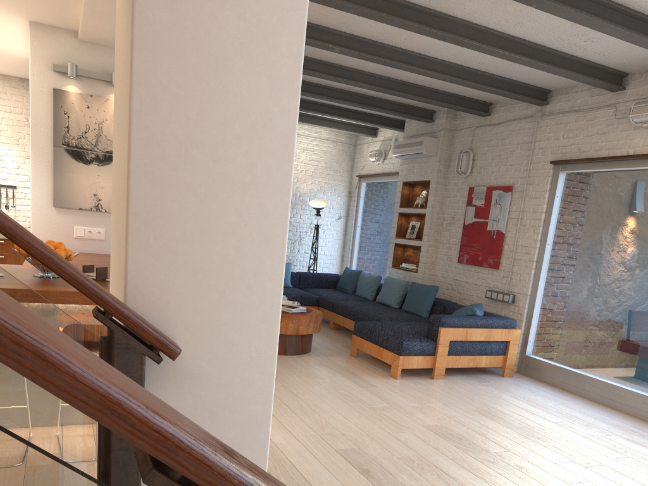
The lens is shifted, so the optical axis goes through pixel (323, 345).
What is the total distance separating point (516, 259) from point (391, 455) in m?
3.65

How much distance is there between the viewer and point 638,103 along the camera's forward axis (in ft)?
15.7

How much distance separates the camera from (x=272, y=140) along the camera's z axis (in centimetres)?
152

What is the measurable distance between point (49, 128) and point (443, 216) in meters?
4.80

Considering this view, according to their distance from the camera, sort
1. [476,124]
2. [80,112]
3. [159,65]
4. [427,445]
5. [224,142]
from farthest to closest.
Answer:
[476,124] > [80,112] > [427,445] > [224,142] > [159,65]

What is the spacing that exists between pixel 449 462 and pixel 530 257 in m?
3.39

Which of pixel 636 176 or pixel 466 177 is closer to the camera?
pixel 636 176

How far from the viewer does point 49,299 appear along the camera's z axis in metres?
2.91

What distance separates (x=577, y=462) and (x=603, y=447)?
51cm

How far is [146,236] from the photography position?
56.9 inches

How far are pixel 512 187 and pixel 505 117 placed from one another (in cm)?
86

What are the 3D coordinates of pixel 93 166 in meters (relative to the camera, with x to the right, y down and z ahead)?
(-2.11, -1.64, 5.04)

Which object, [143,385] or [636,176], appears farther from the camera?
[636,176]

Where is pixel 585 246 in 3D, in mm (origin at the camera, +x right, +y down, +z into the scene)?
(2633, -1002, 5565)

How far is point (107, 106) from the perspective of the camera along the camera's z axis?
4.98 metres

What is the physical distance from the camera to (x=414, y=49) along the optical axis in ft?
16.4

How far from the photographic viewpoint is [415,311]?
273 inches

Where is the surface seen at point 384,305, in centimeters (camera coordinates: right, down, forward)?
(82, -54, 748)

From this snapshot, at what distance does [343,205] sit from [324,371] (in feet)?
17.1

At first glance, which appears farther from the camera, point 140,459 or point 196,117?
point 196,117

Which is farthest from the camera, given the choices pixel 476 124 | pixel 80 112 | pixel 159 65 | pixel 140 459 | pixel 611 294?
pixel 476 124

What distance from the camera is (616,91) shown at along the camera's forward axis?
5135 millimetres

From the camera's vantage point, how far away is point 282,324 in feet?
19.0
